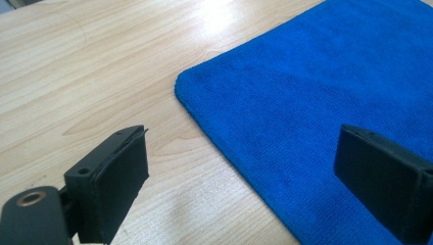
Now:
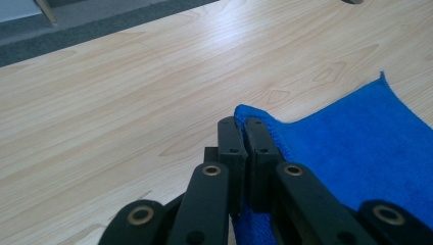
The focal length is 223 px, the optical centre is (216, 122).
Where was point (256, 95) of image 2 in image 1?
[189, 58]
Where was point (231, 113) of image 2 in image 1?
[157, 81]
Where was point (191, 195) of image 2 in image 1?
on the gripper
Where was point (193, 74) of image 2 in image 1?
[117, 41]
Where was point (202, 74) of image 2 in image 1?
[128, 40]
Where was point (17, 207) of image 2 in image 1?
out of view
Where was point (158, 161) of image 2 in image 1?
[61, 141]
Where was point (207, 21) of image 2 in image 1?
out of view
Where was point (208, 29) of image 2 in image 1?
out of view
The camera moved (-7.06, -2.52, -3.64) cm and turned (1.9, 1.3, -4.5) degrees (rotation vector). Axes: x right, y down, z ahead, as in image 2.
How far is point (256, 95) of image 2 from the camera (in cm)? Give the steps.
Same point in image 1: (189, 58)
Lens distortion: small
Without the rotation = (189, 58) rotated by (-1.9, -1.3, 4.5) degrees = (189, 64)
Disparity in x = 189 − 256 = -67 px
Pixels from centre = 189 − 216 = -27 px
Depth = (focal length × move right − pixels from centre × move ahead) ÷ disparity = (223 × (-7.06) − (-27) × (-3.64)) ÷ (-67) = (-1574.38 − 98.28) ÷ (-67) = -1672.66 ÷ (-67) = 25.0 cm
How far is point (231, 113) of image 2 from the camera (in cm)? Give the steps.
Same point in image 1: (157, 81)
Lens distortion: small
Without the rotation = (157, 81) rotated by (-1.9, -1.3, 4.5) degrees = (155, 84)
Disparity in x = 155 − 231 = -76 px
Pixels from centre = 155 − 216 = -61 px
Depth = (focal length × move right − pixels from centre × move ahead) ÷ disparity = (223 × (-7.06) − (-61) × (-3.64)) ÷ (-76) = (-1574.38 − 222.04) ÷ (-76) = -1796.42 ÷ (-76) = 23.6 cm
